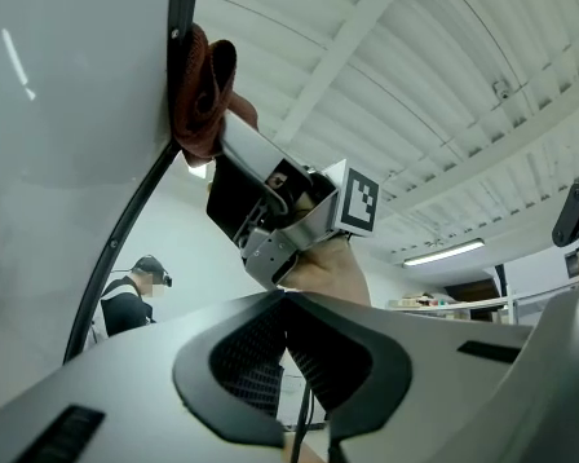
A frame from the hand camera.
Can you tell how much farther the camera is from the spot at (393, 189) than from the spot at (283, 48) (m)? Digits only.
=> 1.05
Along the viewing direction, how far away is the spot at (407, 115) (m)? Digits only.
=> 1.11
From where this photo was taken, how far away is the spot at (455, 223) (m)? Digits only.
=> 2.22
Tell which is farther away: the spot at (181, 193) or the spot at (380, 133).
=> spot at (181, 193)
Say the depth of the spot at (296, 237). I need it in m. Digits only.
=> 0.17
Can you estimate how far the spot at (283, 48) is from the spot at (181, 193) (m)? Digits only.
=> 2.17
